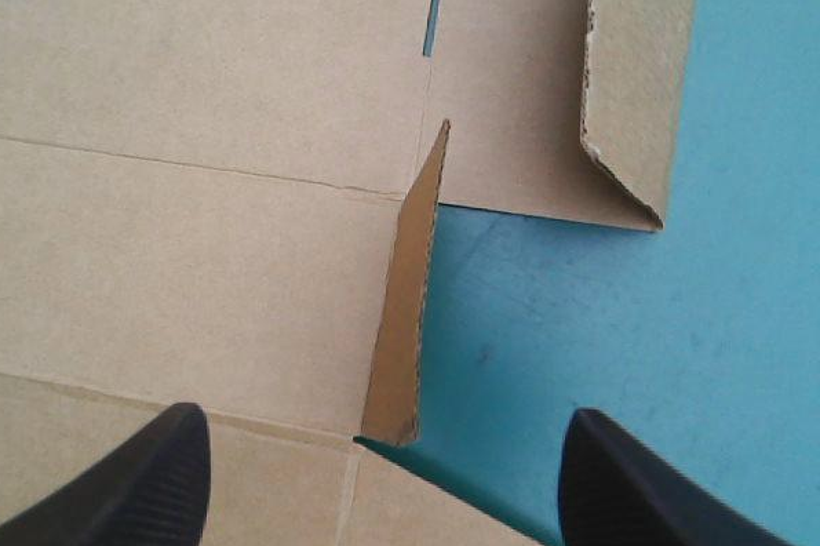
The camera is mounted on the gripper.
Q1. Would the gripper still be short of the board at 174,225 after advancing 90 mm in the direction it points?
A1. Yes.

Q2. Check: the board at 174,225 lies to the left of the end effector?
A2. Yes.

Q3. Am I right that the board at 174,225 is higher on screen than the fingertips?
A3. Yes.

